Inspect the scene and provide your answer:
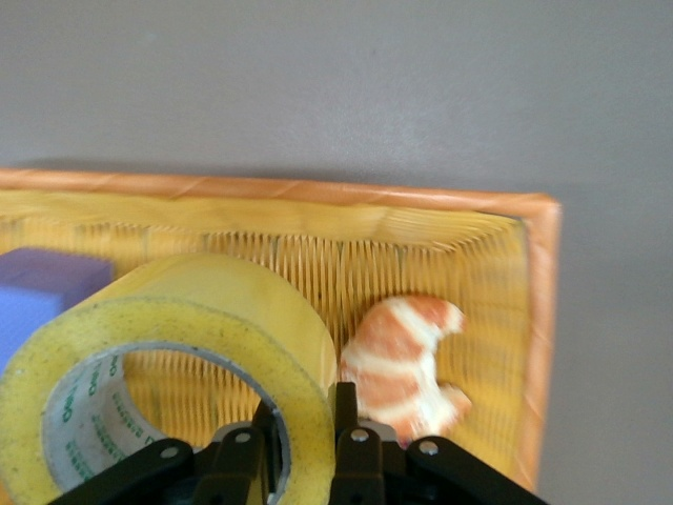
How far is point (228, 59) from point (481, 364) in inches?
9.99

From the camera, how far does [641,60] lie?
255mm

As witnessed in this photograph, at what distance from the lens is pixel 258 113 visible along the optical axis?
0.855 ft

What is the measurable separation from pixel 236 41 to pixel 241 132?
0.180 ft

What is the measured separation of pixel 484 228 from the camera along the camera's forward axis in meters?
0.230

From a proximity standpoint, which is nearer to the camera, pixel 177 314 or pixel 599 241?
pixel 177 314

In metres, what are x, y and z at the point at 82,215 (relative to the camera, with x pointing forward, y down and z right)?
(0.243, -0.023, -0.154)

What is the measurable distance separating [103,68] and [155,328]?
0.217 meters

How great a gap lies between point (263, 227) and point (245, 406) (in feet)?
0.452

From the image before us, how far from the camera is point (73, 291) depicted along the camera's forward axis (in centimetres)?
22.8

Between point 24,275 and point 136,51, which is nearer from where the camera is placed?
point 24,275

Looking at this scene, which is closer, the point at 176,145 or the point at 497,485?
the point at 497,485

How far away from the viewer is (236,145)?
0.870 feet

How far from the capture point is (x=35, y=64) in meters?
0.254

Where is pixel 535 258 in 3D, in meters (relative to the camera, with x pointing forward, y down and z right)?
(0.220, 0.002, 0.107)

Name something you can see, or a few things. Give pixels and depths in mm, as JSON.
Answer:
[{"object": "tape", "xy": [237, 316], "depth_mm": 122}, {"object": "croissant", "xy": [405, 362], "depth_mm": 245}]

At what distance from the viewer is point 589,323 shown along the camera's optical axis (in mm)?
289

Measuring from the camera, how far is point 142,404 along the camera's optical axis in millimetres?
299
